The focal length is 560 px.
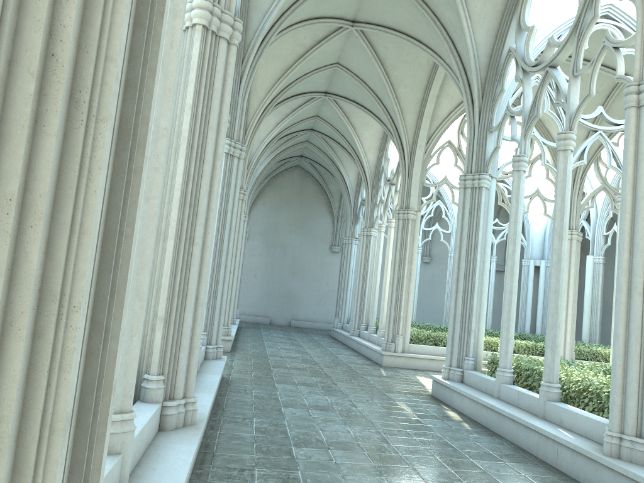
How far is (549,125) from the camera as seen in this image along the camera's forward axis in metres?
15.3

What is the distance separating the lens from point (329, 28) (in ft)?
42.2

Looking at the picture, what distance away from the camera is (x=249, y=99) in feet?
46.0

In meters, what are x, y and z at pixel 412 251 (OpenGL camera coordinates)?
(2.37, -0.26, -14.66)

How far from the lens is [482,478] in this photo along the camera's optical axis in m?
5.42

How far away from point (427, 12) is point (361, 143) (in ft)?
27.4

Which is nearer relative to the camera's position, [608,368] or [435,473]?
[435,473]

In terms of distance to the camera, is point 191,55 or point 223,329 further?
point 223,329

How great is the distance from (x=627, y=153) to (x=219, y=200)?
6074mm

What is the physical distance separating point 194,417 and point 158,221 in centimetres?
174

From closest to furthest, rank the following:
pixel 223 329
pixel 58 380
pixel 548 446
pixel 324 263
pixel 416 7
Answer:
pixel 58 380, pixel 548 446, pixel 416 7, pixel 223 329, pixel 324 263

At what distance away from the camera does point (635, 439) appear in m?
5.20

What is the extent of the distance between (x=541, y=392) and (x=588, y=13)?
4.94 m

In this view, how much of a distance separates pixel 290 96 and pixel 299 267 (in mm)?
12403

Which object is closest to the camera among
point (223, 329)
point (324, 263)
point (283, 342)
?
point (223, 329)

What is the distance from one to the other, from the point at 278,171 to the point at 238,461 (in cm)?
2162

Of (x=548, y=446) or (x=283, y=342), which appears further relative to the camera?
(x=283, y=342)

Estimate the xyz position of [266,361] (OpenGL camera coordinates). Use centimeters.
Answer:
(-124, -271, -1261)

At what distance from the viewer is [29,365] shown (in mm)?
1132

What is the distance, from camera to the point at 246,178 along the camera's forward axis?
61.7 feet

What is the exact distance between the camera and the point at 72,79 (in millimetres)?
1186

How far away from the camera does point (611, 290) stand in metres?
25.8

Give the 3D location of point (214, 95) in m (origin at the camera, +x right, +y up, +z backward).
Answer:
(-0.97, 1.31, -5.01)
